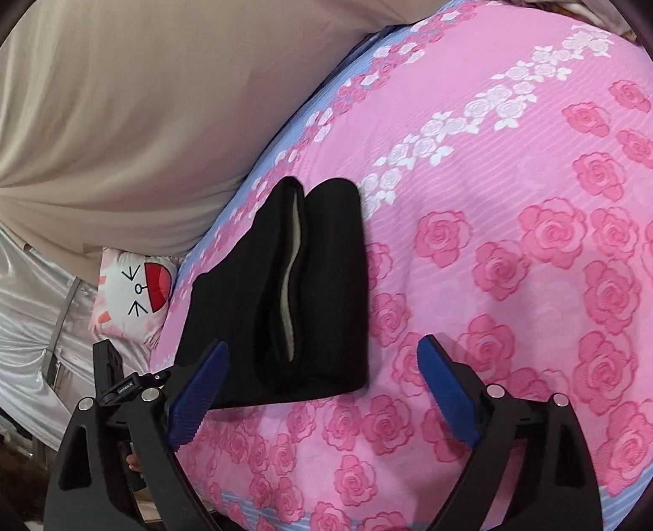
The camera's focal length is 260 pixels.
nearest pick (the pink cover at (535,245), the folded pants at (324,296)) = pink cover
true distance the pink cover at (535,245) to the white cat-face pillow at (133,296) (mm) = 1058
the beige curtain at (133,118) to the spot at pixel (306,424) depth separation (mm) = 203
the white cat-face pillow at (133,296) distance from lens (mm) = 771
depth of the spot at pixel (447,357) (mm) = 89
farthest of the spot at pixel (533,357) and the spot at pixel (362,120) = spot at pixel (362,120)
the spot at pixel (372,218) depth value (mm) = 192
